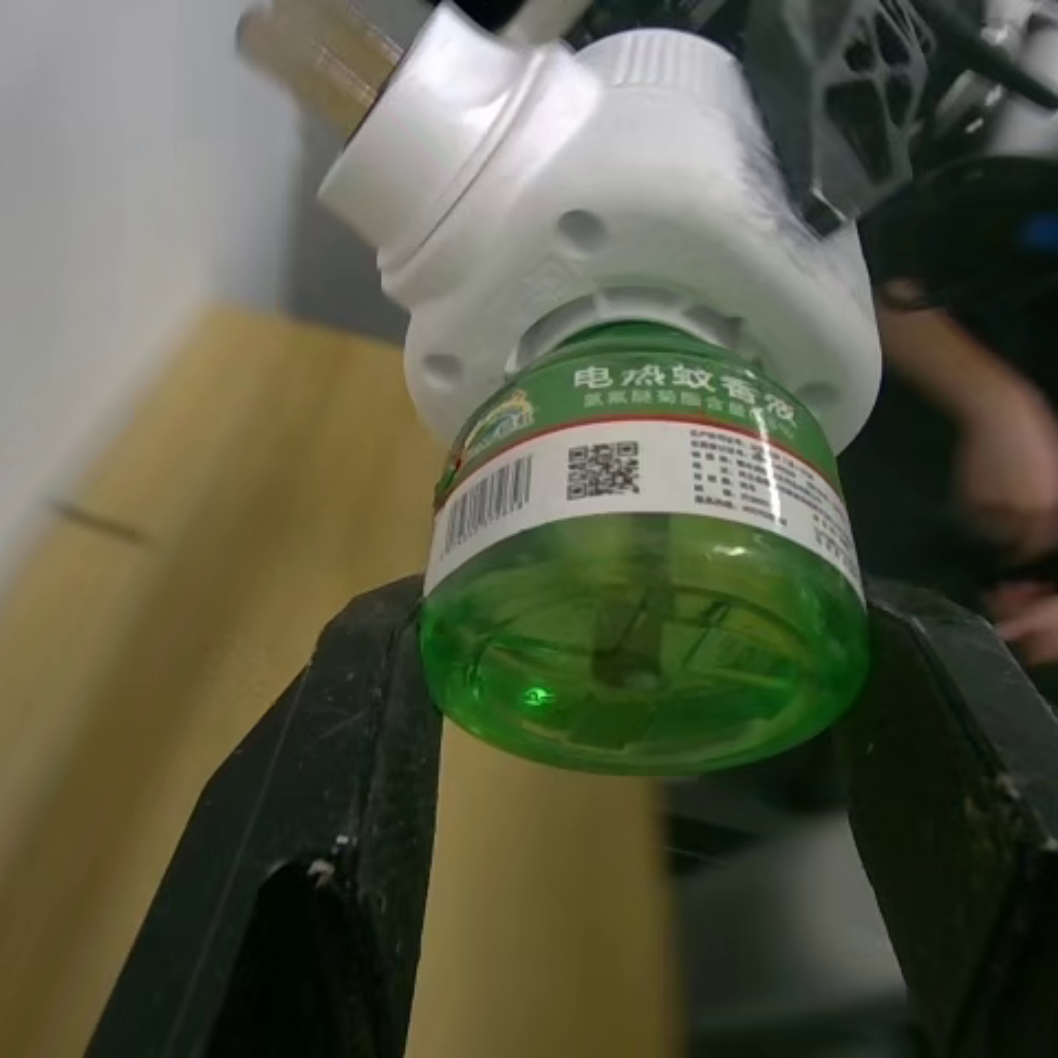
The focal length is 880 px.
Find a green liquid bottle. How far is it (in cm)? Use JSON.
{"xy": [642, 607], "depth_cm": 7.2}
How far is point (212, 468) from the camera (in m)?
0.44
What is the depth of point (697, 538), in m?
0.07
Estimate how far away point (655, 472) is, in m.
0.07
